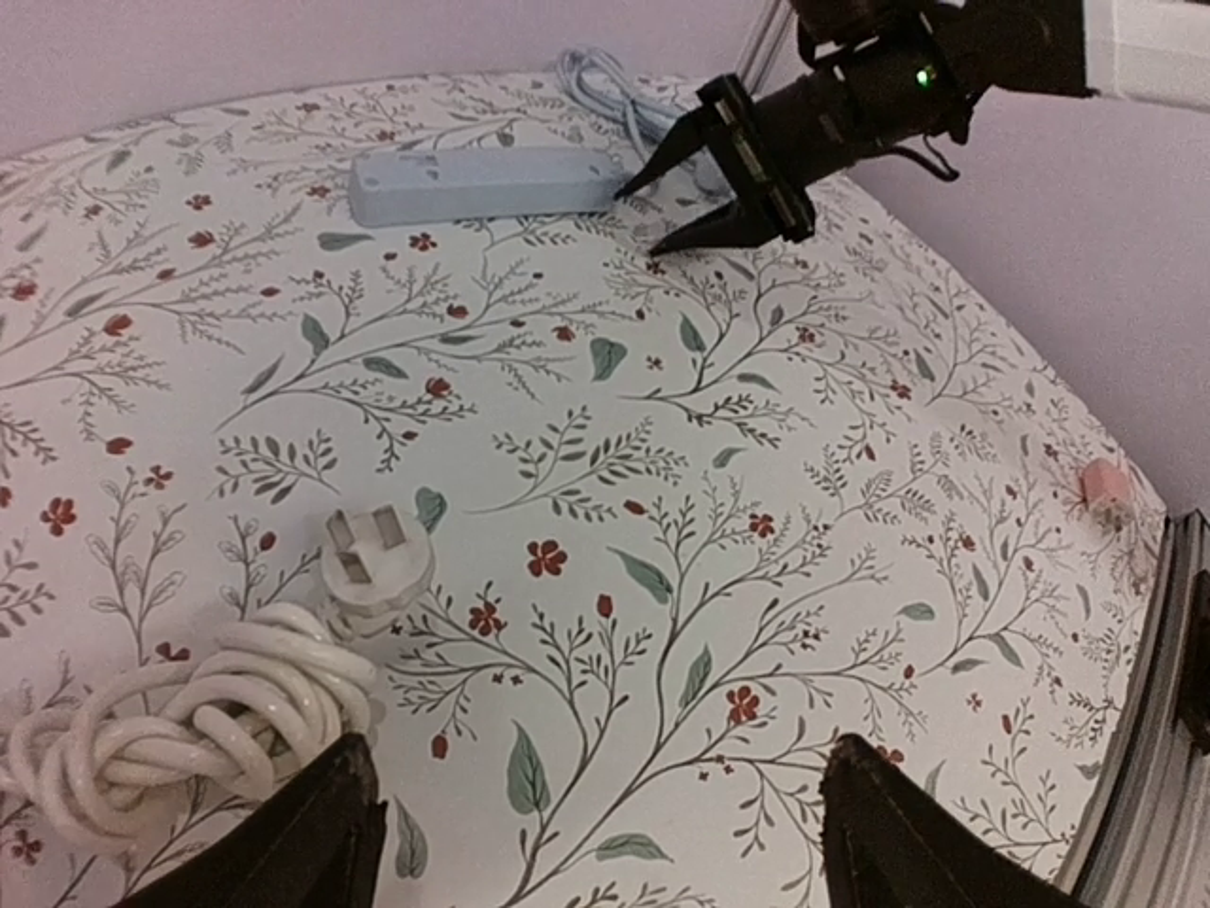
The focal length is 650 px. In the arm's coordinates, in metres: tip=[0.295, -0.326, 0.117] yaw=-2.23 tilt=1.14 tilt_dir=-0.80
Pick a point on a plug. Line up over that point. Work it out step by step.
Plug: at (373, 553)
Going straight down, the gripper lands at: (491, 832)
Gap right in the image ≈ -0.047 m
Gap up in the image ≈ 0.071 m
Image right, in the arm's axes = (cos(yaw), sin(yaw)) = (cos(-2.23), sin(-2.23)) = (-0.612, -0.790)
Image up, in the arm's axes = (-sin(yaw), cos(yaw)) = (0.790, -0.612)
Move = gap right * image right + gap up * image up = -0.047 * (-0.612, -0.790) + 0.071 * (0.790, -0.612) = (0.085, -0.006) m
Goal = tip + move = (0.295, -0.326) + (0.085, -0.006) = (0.380, -0.332) m
Distance to move = sqrt(0.085^2 + (-0.006)^2) = 0.085 m
Already lined up (within 0.02 m)? 0.085 >= 0.02, so no
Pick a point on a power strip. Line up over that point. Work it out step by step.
Power strip: at (488, 184)
Going straight down, the gripper lands at: (491, 832)
Gap right in the image ≈ -0.042 m
Gap up in the image ≈ 0.325 m
Image right, in the arm's axes = (cos(yaw), sin(yaw)) = (cos(-2.23), sin(-2.23)) = (-0.612, -0.790)
Image up, in the arm's axes = (-sin(yaw), cos(yaw)) = (0.790, -0.612)
Move = gap right * image right + gap up * image up = -0.042 * (-0.612, -0.790) + 0.325 * (0.790, -0.612) = (0.282, -0.166) m
Goal = tip + move = (0.295, -0.326) + (0.282, -0.166) = (0.577, -0.492) m
Distance to move = sqrt(0.282^2 + (-0.166)^2) = 0.327 m
Already lined up (within 0.02 m)? 0.327 >= 0.02, so no
